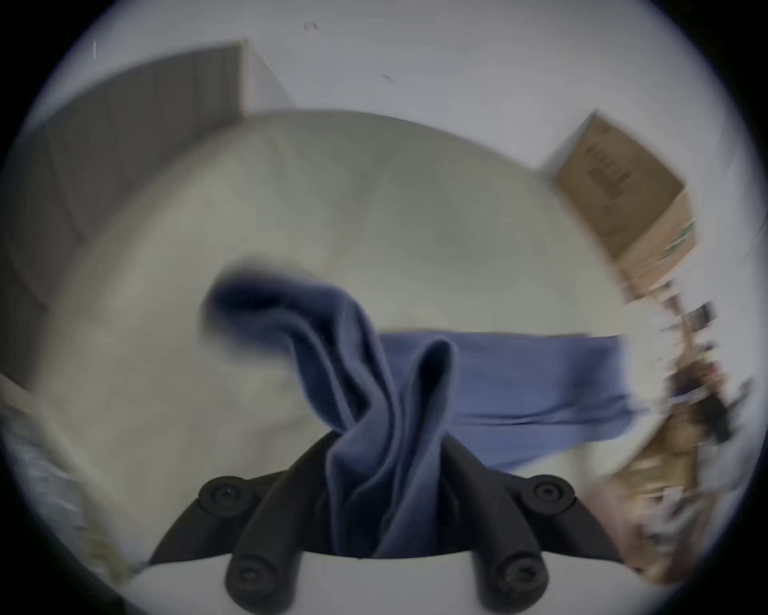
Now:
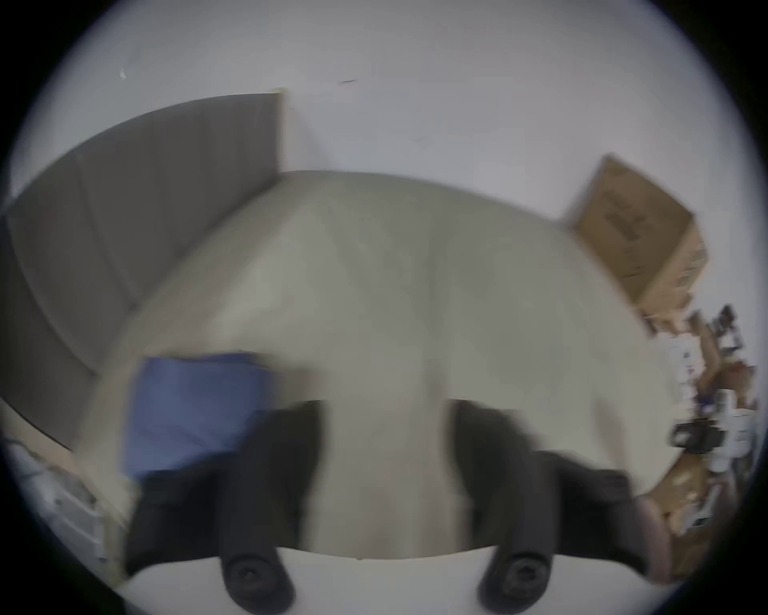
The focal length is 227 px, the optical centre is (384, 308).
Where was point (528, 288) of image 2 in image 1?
[486, 215]
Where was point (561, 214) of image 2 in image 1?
[539, 164]
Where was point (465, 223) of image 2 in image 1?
[425, 153]
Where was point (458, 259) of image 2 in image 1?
[404, 178]
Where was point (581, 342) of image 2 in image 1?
[548, 279]
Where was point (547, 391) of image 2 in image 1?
[498, 319]
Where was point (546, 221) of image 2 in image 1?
[521, 168]
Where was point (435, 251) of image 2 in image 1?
[380, 169]
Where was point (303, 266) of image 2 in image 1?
[230, 183]
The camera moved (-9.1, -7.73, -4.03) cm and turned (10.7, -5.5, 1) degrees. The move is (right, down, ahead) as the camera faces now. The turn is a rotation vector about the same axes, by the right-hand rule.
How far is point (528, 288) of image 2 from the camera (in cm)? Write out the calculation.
Match in image 1: (486, 215)
Lens distortion: too large to triangulate
Depth by eye ≈ 49.3 cm
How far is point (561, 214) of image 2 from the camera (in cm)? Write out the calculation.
Match in image 1: (539, 164)
Lens distortion: too large to triangulate
Depth by eye ≈ 90.9 cm
